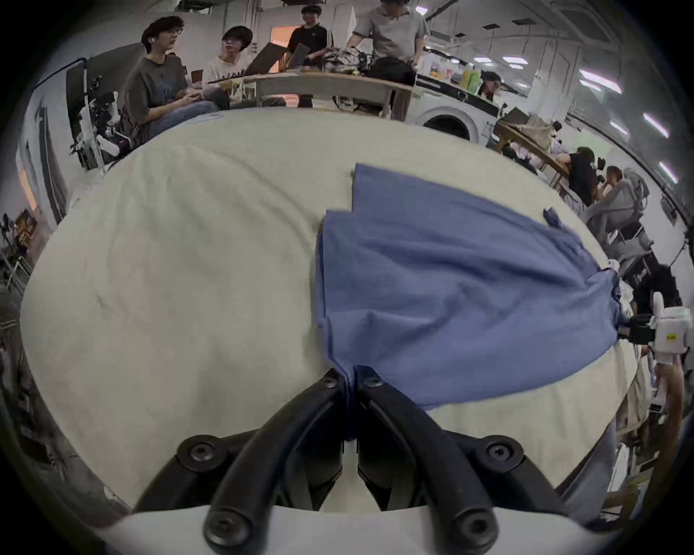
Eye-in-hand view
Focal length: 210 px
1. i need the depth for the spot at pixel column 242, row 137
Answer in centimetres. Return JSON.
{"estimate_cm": 33.0}
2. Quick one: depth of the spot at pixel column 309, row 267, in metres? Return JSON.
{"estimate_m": 0.157}
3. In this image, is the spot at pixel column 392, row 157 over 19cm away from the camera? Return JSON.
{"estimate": true}
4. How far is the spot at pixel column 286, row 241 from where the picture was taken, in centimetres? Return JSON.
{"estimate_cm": 17.0}
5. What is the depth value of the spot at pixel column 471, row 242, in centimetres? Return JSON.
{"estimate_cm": 19.7}
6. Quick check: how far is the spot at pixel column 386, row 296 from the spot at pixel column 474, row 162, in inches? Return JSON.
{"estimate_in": 22.3}
